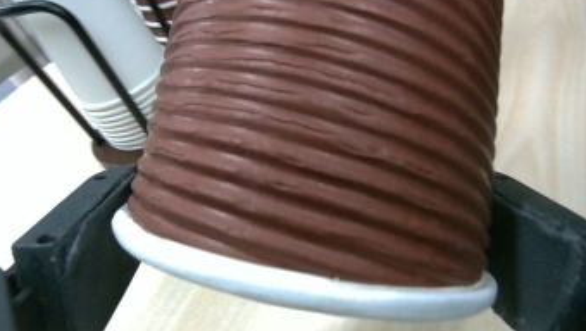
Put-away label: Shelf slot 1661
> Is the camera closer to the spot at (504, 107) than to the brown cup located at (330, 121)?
no
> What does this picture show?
A close-up of a brown, ridged paper cup with a white rim held between two black gripper fingers above a light wooden surface.
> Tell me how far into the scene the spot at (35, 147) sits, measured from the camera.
roughly 335 mm
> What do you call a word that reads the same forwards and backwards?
It is called a palindrome.
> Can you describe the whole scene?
A brown ridged cup with a white rim fills most of the view, with black gripper fingers on either side of it. Behind it at the upper left are white cups and a black wire frame. The surface underneath is pale with a wood grain.
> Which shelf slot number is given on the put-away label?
Slot 1661
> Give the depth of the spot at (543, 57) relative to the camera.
roughly 245 mm
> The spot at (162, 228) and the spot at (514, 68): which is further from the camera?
the spot at (514, 68)
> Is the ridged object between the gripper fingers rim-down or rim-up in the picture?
Rim-down
